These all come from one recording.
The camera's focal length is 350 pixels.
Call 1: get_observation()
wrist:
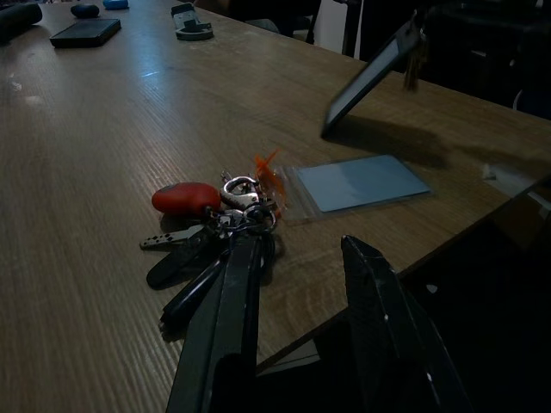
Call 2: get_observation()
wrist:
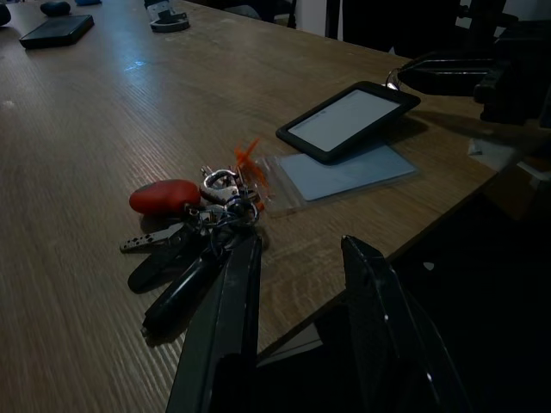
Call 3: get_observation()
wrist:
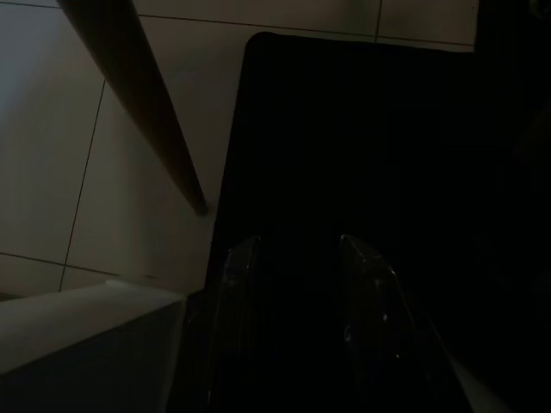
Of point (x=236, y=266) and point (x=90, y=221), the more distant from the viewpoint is point (x=90, y=221).
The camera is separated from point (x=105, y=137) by seventy-five centimetres.
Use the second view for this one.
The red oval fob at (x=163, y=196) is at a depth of twenty-one centimetres.
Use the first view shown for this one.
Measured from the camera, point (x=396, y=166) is twenty-eight centimetres away.
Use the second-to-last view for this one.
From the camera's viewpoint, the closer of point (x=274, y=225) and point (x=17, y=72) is point (x=274, y=225).
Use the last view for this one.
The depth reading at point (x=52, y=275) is seventy-one centimetres.
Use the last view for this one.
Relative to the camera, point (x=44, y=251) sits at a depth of seventy-two centimetres.
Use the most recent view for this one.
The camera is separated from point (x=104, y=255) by seventy-one centimetres.
